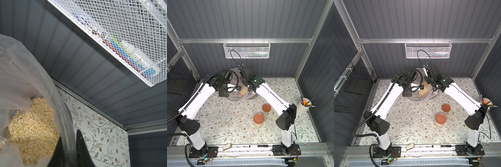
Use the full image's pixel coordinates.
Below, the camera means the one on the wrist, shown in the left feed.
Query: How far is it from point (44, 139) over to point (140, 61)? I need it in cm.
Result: approximately 34.6 cm
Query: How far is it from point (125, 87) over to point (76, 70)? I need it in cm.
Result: approximately 23.6 cm
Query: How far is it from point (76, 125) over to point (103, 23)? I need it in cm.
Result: approximately 42.0 cm
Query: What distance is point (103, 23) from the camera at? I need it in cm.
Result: approximately 24.4 cm
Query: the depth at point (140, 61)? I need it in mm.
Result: approximately 262 mm
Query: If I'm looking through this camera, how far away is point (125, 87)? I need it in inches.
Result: approximately 17.9 in
